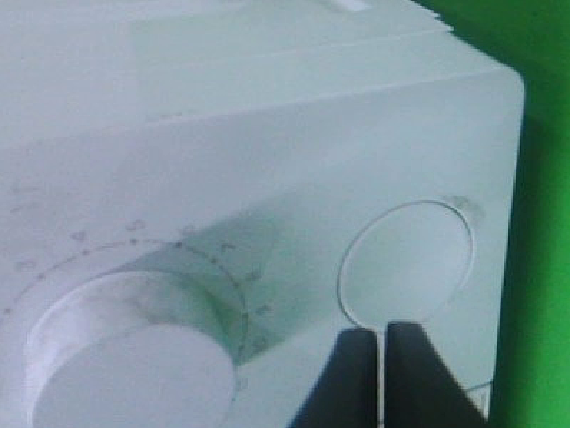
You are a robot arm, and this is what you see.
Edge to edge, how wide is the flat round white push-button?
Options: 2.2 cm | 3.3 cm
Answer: 3.3 cm
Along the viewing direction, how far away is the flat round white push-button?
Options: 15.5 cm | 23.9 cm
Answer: 15.5 cm
